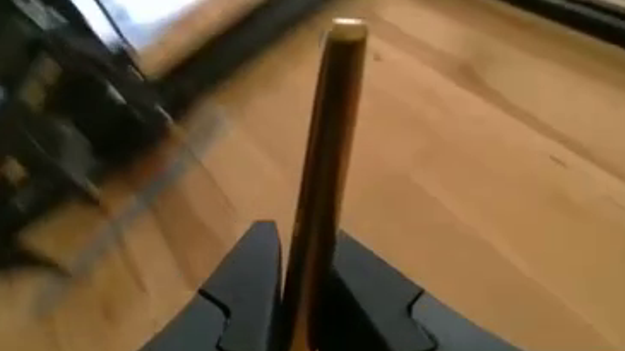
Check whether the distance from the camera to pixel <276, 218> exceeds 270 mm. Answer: Yes
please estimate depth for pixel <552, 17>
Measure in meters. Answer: 0.472 m.
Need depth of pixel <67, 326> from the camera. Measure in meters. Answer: Its depth is about 0.459 m.
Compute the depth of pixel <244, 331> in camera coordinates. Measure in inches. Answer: Close to 2.5 in.
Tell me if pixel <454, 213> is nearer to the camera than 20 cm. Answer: No
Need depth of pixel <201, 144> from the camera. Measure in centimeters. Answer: Roughly 54.1 cm.
